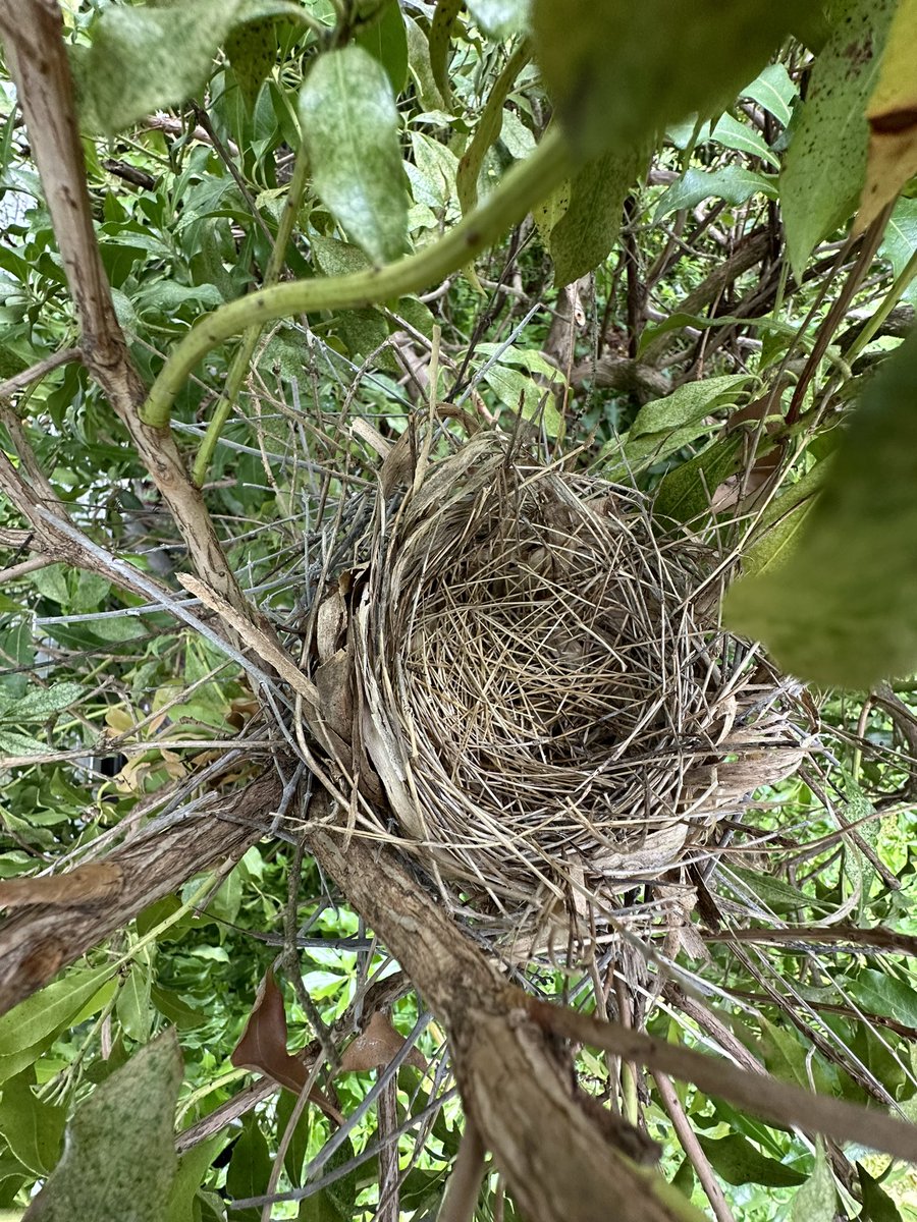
Would you say the curved vine stem at (368, 281) or point (878, 559) is farther from the camera?
The curved vine stem at (368, 281)
Report the depth value at point (632, 92). In centimeters, please. No need to be exact. Spell it out.
Sixteen centimetres
Find the distance between the curved vine stem at (368, 281) and point (911, 38). In centimeters, please. No need to be exact. Spell it out.
Fourteen centimetres
How far away from the viewer does point (252, 3) sit in centimeters? No need to be exact. Spell it out.
Twenty centimetres
Say the depth of point (911, 38). In centimeters, please. No need to be exact. Spell it out.
Twenty centimetres
